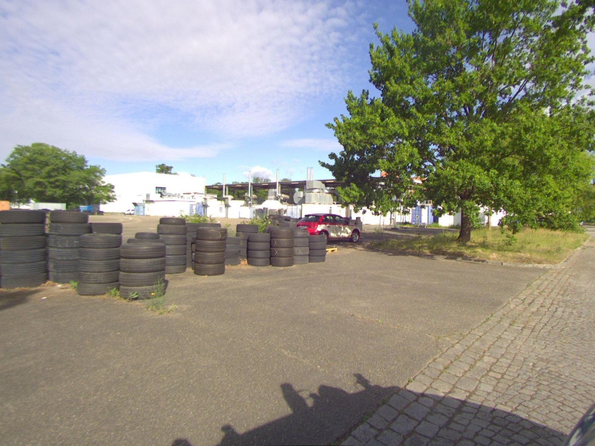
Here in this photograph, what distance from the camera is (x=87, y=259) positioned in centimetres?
603

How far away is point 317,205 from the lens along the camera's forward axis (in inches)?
2359

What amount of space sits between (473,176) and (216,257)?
25.2 ft

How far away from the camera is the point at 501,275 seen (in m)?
9.25

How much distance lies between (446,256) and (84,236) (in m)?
11.5

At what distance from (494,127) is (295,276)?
8814 mm

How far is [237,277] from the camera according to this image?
25.9 feet

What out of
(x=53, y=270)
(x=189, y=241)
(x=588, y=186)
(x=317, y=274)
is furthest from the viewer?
(x=588, y=186)

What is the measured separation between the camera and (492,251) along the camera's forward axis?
13.0m

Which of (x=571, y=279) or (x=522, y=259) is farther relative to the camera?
(x=522, y=259)

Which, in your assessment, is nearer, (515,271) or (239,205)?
(515,271)

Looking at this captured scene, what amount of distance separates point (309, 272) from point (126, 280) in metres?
4.36

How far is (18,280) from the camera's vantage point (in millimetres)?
6508

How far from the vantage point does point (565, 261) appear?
12.5 m

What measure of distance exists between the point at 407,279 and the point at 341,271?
1640mm

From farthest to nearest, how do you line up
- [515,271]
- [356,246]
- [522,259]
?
[356,246] > [522,259] > [515,271]

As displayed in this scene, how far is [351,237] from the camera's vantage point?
19.1 metres

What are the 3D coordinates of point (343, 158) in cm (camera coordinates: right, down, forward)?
(193, -262, 1551)

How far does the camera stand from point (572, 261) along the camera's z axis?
1325 cm

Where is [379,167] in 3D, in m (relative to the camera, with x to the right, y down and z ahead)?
(2.93, -1.93, 13.10)

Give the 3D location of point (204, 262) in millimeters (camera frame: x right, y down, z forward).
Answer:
(-2043, 835, 8209)

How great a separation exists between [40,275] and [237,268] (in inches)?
156
